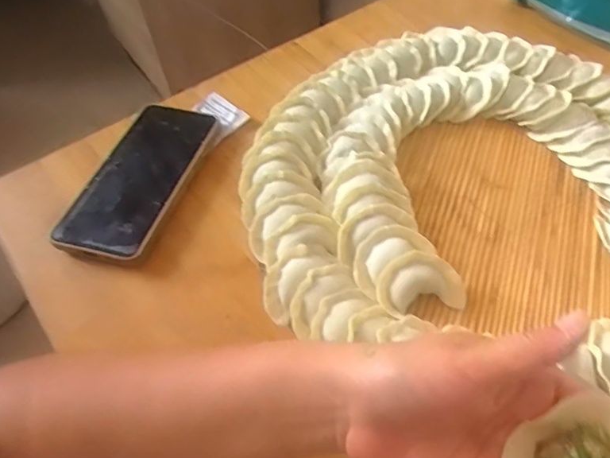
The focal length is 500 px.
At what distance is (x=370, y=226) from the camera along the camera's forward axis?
1.247 ft

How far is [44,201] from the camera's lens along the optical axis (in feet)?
1.546

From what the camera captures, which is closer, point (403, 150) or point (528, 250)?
point (528, 250)

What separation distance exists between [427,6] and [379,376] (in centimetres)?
51.5

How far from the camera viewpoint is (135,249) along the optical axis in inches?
16.16

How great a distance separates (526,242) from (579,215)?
56 millimetres

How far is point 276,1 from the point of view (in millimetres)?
1188

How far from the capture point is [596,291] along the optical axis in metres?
0.357

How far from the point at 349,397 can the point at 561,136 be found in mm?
336

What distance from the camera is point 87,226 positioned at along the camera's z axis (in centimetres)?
42.5

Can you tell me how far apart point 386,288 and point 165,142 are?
24.3cm

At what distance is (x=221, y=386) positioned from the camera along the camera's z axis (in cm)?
25.5

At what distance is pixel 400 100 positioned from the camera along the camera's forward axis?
18.01 inches

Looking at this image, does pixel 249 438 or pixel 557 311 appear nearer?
pixel 249 438

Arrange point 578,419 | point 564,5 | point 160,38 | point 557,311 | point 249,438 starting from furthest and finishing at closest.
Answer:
point 160,38 > point 564,5 > point 557,311 > point 249,438 > point 578,419

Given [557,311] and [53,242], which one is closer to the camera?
[557,311]

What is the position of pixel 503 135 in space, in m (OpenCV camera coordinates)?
(0.187, -0.088, 0.452)

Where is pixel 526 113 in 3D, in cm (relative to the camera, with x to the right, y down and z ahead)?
(20.8, -10.9, 44.7)

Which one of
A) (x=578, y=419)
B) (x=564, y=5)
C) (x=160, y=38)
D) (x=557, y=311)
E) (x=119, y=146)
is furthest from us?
(x=160, y=38)

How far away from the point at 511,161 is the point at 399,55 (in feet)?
0.530

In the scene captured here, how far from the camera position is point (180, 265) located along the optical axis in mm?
416

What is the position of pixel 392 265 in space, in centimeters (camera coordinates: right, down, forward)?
(6.4, 2.6, 35.7)

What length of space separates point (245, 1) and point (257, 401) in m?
1.073
